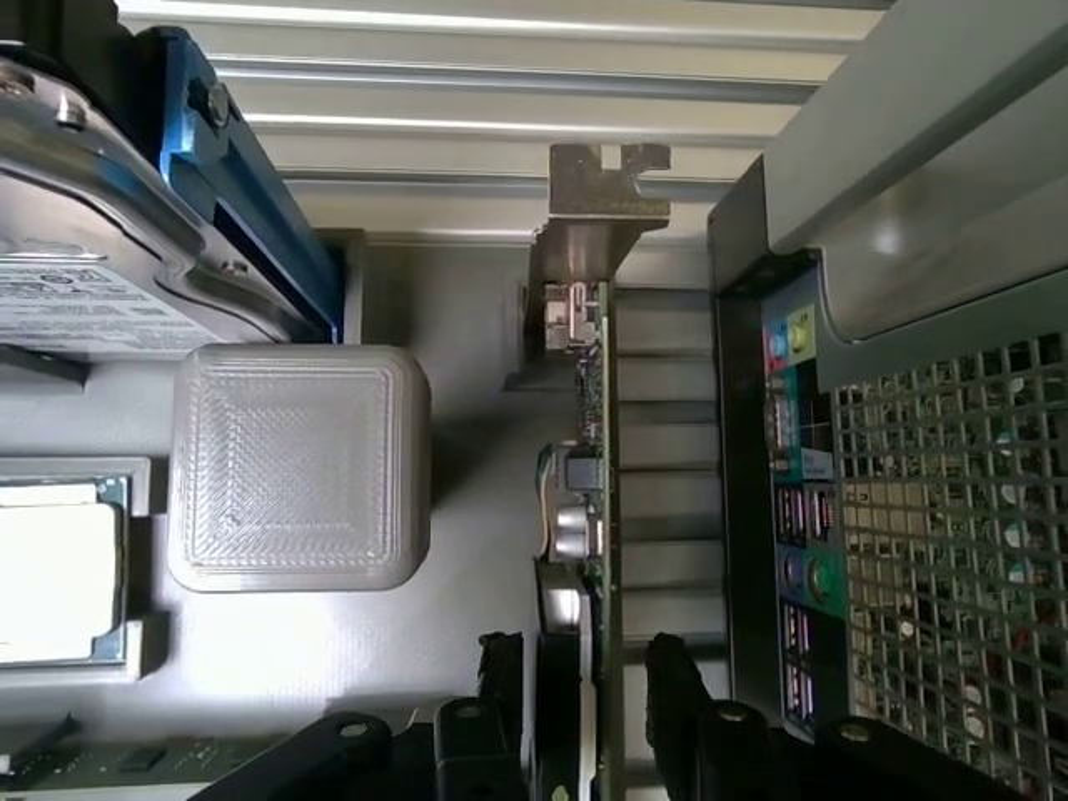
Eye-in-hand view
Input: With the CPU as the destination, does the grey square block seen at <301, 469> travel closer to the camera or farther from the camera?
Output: Farther.
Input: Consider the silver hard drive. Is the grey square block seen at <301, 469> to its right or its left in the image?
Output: Right.
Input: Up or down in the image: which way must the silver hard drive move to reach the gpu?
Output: Down.
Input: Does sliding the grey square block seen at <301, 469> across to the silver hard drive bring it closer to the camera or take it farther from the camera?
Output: Farther.
